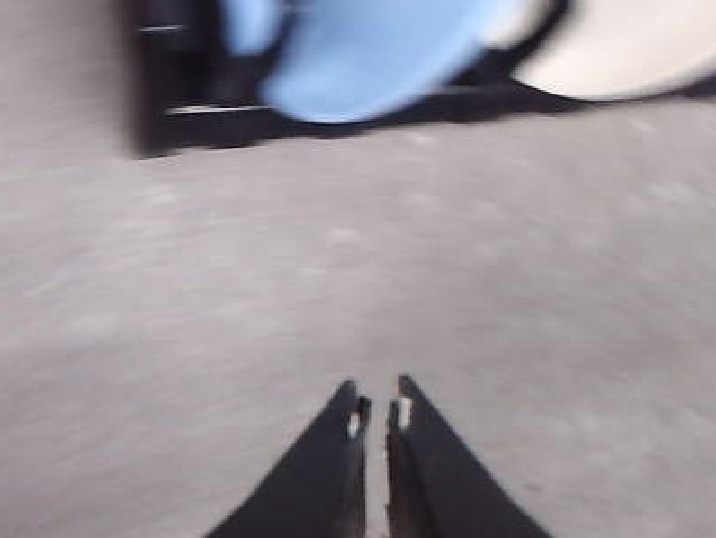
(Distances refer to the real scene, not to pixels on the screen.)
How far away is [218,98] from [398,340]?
0.407 feet

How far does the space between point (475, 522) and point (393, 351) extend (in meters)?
0.247

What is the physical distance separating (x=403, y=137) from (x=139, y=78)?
0.436ft

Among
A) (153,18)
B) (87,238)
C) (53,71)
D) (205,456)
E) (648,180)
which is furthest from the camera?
(648,180)

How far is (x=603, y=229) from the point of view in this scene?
0.388 m

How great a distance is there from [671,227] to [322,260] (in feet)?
0.590

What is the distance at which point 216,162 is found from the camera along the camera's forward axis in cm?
34.9

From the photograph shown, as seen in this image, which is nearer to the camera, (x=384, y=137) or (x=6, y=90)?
(x=6, y=90)

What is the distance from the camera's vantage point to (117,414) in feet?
0.972

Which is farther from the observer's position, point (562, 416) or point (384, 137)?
point (384, 137)

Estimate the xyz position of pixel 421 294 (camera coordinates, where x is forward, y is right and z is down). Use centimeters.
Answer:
(34.8, 2.7, 1.1)

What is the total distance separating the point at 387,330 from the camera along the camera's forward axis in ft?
1.105

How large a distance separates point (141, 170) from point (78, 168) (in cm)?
2.4

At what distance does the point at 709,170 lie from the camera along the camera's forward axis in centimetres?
42.6

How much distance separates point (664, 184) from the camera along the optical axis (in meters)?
0.412

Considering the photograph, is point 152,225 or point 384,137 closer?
point 152,225

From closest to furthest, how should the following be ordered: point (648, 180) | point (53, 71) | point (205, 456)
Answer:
point (205, 456)
point (53, 71)
point (648, 180)

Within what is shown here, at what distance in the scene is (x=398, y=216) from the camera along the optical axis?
0.362m

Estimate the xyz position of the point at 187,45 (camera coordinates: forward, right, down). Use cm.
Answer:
(34.7, -7.3, -9.6)

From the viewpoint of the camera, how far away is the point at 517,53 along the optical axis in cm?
37.4

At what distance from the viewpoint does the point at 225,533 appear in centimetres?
8.6

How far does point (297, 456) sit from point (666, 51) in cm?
30.4

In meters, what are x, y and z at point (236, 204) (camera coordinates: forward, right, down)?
(0.344, -0.051, -0.027)
